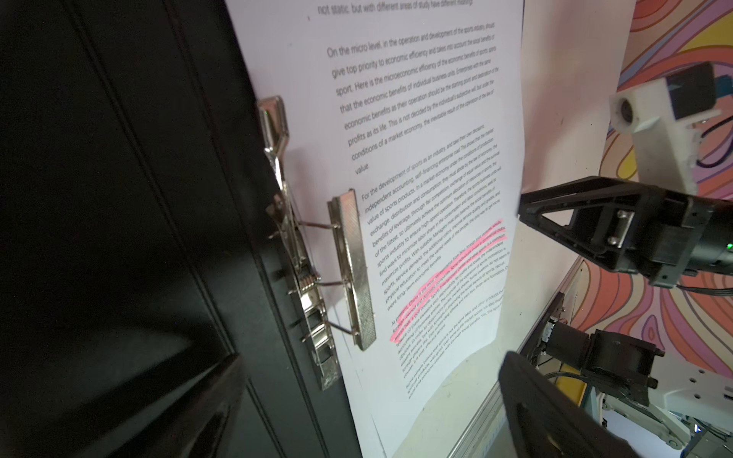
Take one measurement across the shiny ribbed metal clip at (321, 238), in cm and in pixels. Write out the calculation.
True span ≈ 3.2 cm
Edges: (283, 246), (360, 231)
Apparent span = √((360 − 283)² + (246 − 231)²) = 78 px
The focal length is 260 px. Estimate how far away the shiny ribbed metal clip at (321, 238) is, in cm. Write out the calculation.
Distance from the camera = focal length × true span / apparent span = 260 × 3.2 / 78 = 10.7 cm
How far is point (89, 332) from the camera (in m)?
0.07
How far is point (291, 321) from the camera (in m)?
0.12
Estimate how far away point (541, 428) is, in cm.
7.6
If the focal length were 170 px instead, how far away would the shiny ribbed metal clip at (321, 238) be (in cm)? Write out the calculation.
Distance from the camera = focal length × true span / apparent span = 170 × 3.2 / 78 = 7.0 cm
